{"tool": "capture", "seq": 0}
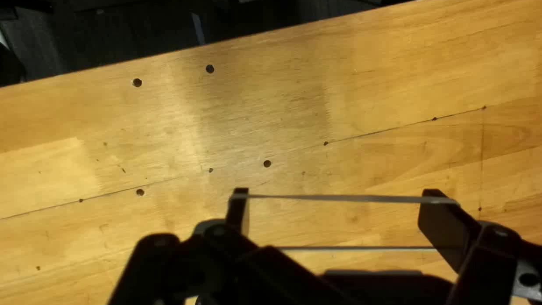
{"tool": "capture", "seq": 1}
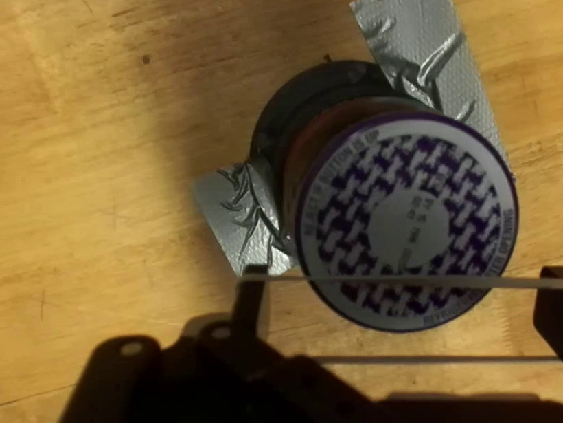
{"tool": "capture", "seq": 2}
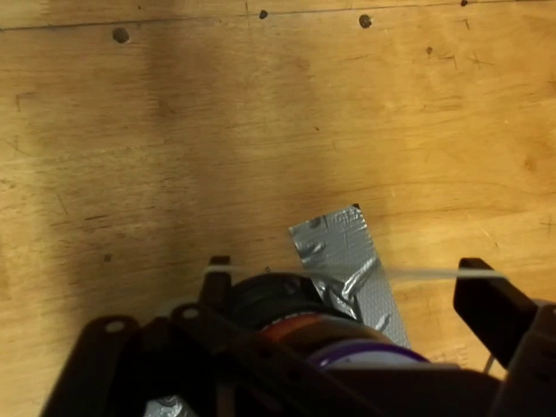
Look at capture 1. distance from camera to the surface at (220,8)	25 cm
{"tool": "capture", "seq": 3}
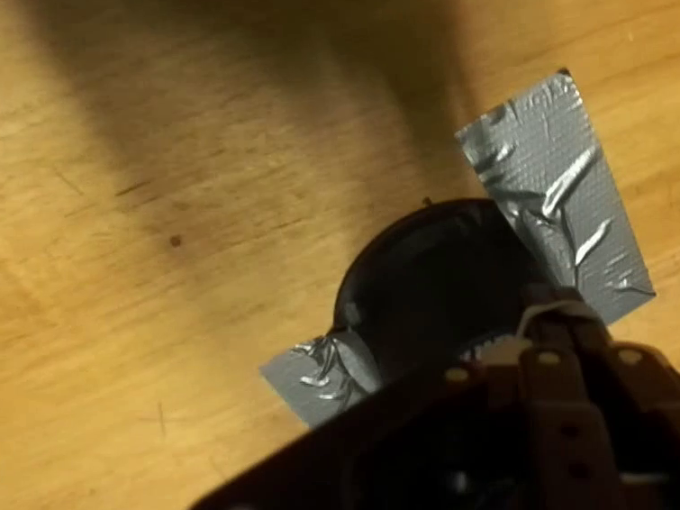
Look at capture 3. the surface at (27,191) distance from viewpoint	23 cm
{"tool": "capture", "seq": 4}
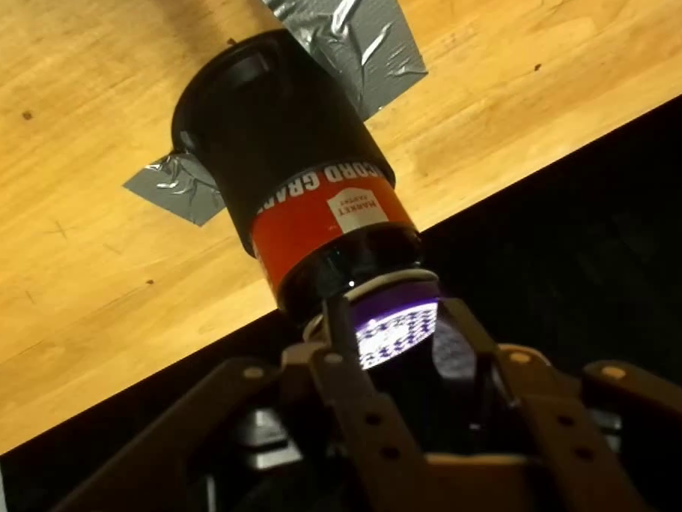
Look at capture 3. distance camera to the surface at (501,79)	23 cm
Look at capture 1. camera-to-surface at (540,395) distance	31 cm
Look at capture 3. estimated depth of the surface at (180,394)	28 cm
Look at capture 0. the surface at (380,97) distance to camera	39 cm
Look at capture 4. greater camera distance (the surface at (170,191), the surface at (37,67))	the surface at (170,191)
